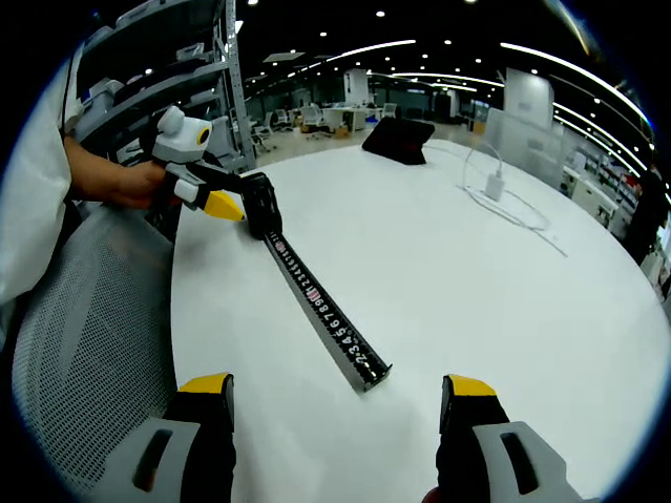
Prompt: Would you say pixel (x=216, y=247) or pixel (x=341, y=192) is farther from the camera?
Response: pixel (x=341, y=192)

Prompt: How far back from the lens is pixel (x=414, y=229) (cm)? Number only.
Response: 30.4

Prompt: What is the direct line distance between pixel (x=501, y=319) and pixel (x=375, y=110) (cm)? Number only.
Response: 483.7

Prompt: I want to know how far pixel (x=375, y=110) is from the camera. Give it in cm. Number only.
Response: 390.9

Prompt: Need depth of pixel (x=395, y=327) from the camera. Give it in cm. Number only.
Response: 18.9

